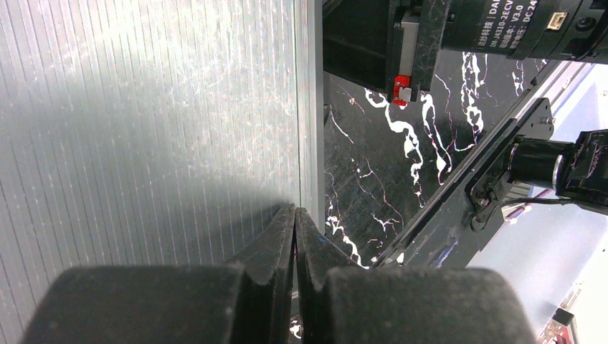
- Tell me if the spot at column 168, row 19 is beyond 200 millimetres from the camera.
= No.
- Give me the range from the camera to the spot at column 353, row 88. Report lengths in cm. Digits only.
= 27.7
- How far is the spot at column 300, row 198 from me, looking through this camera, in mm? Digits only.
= 153
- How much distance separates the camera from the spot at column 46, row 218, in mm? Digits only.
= 106
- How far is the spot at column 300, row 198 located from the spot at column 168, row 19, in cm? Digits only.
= 9.3
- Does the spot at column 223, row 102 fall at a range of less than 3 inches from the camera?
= No.
